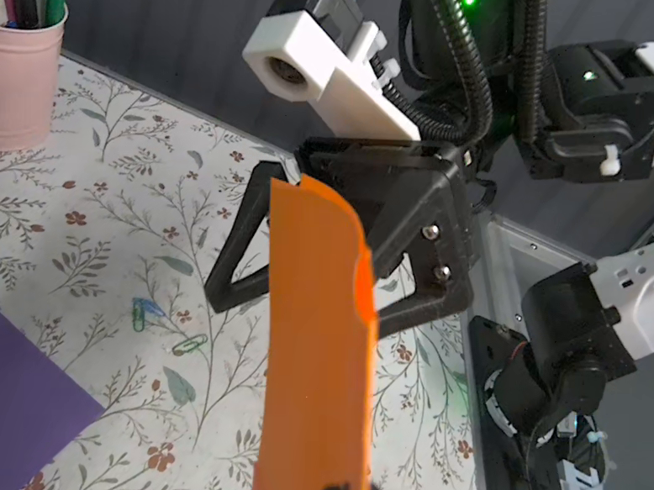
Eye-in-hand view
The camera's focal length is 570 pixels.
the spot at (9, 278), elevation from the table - 0 millimetres.
